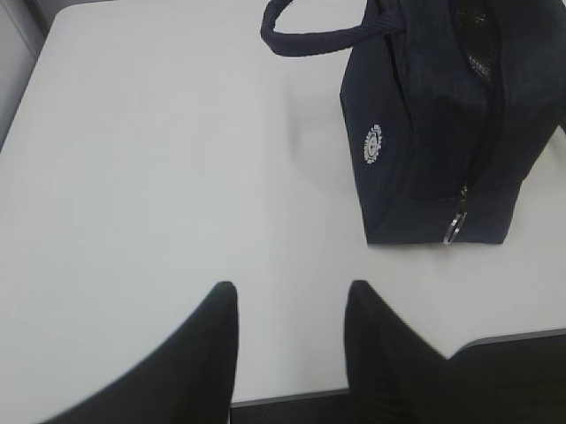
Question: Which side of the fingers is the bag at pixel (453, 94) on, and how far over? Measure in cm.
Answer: The side-to-side move that centers the gripper on the bag at pixel (453, 94) is 10.4 cm right.

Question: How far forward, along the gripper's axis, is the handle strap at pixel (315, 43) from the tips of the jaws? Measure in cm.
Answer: In the pointing direction, the distance still to close between the jaws and the handle strap at pixel (315, 43) is 23.8 cm.

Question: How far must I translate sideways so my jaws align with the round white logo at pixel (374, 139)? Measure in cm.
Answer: With respect to the gripper tips, the lateral displacement of the round white logo at pixel (374, 139) is 7.6 cm right.

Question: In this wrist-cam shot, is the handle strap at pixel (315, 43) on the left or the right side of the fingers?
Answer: Compared with the jaws, the handle strap at pixel (315, 43) is off to the right.

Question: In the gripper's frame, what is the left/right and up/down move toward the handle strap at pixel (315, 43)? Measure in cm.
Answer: In the gripper's frame, pointing the fingers straight at the handle strap at pixel (315, 43) calls for a shift of 2.0 cm right and 6.3 cm up.

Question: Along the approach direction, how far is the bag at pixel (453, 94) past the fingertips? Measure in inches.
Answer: The axial distance from the jaws to the bag at pixel (453, 94) is 7.1 in.

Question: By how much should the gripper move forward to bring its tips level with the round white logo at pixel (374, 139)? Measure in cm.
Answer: The approach-axis offset between the TCP and the round white logo at pixel (374, 139) is 27.5 cm.

